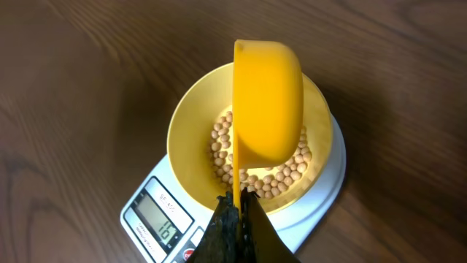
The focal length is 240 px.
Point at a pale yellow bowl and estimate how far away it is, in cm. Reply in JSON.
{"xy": [205, 104], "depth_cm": 20.4}
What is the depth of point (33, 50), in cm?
45.4
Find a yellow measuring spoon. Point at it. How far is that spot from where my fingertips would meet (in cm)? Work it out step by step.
Where the fingertips would meet: at (230, 217), depth ≈ 9.5 cm
Yellow measuring spoon: at (268, 84), depth ≈ 9.7 cm
Ahead = object depth − fingertip depth = 9.7 − 9.5 = 0.2 cm
Right of the fingertips ≈ 1.5 cm
Down from the fingertips ≈ -5.4 cm
Distance = √(ahead² + right² + down²) = √(0.2² + 1.5² + (-5.4)²) = 5.6 cm
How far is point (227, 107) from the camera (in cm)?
21.4
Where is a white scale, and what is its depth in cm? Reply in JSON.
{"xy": [164, 219], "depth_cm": 22.8}
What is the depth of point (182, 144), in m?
0.19
